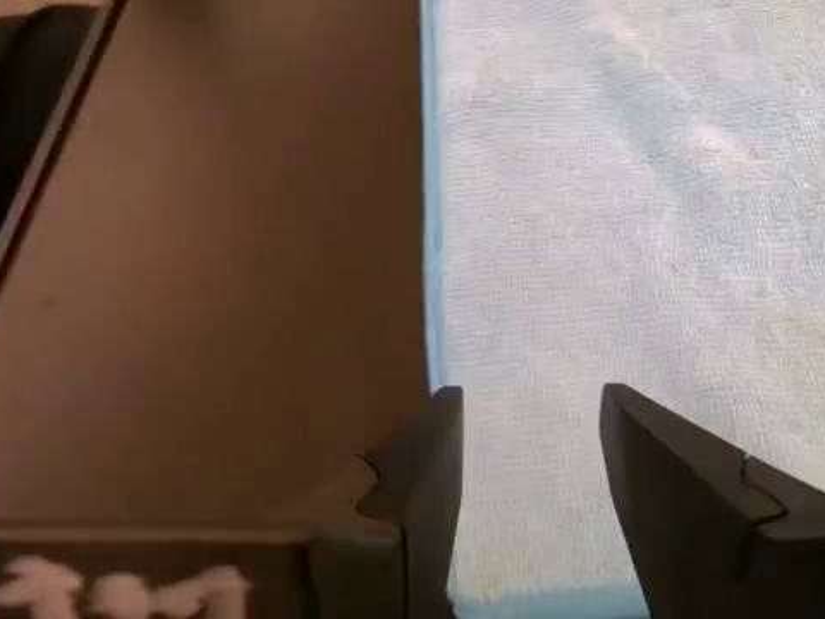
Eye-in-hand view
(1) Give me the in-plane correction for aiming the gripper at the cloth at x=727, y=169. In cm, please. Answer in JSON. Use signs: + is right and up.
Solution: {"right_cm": 6.9, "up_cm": 3.6}
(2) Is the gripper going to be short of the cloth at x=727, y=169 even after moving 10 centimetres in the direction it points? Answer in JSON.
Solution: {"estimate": false}
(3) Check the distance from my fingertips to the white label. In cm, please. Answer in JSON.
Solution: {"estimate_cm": 8.3}
